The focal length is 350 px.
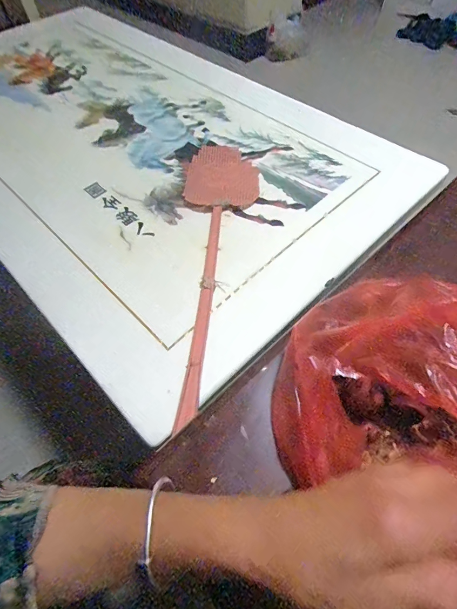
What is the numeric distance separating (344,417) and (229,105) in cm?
65.1

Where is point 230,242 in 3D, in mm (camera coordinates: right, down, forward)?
(4, -92, 513)

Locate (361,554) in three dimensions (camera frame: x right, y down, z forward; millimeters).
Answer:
(64, 119, 167)

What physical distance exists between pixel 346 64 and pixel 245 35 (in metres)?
0.57

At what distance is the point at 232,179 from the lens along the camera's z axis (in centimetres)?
58.5

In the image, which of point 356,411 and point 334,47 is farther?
point 334,47

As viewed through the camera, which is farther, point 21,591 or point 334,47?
point 334,47

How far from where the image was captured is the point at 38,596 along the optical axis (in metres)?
0.22

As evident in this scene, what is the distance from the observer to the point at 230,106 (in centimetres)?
69.8

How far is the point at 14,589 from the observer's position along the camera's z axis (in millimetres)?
213

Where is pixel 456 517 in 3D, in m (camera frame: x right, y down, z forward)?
(0.115, 0.108, 0.176)

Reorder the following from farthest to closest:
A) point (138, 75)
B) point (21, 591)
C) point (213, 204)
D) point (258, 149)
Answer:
point (138, 75), point (258, 149), point (213, 204), point (21, 591)

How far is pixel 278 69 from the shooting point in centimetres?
171.7

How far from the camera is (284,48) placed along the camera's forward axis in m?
1.66

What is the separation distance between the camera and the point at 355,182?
563 mm

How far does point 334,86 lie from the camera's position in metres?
1.82

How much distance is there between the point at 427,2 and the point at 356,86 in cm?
51.2

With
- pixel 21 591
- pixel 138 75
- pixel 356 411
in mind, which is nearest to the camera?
pixel 21 591

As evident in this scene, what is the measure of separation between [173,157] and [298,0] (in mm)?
1535

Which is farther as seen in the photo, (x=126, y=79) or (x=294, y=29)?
(x=294, y=29)

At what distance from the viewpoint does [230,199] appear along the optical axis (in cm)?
55.3

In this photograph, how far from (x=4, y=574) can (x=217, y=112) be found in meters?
0.74

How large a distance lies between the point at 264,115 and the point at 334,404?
594 millimetres
